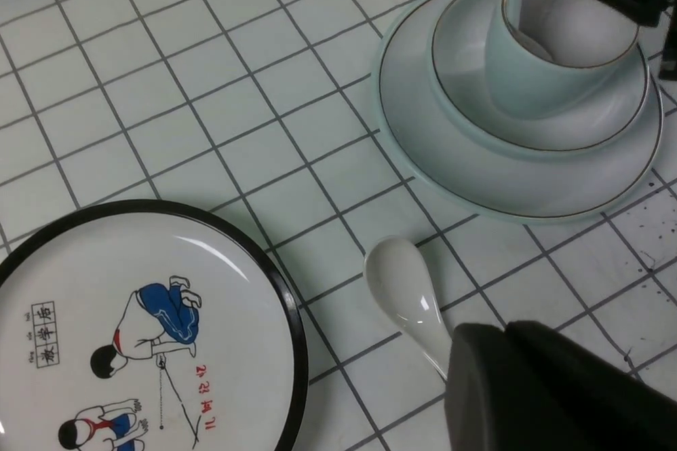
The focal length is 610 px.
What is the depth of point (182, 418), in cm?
33.1
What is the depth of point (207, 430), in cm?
32.8
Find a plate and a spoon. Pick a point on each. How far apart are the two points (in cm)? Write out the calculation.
Plate: pixel (130, 351), depth ≈ 34.4 cm
Spoon: pixel (395, 268), depth ≈ 35.2 cm
Difference across the image ≈ 15.8 cm
Depth difference = 35.2 − 34.4 = 0.8 cm
Distance = √(difference across the image² + depth difference²) = √(15.8² + 0.8²) = 15.8 cm
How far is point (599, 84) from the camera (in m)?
0.337
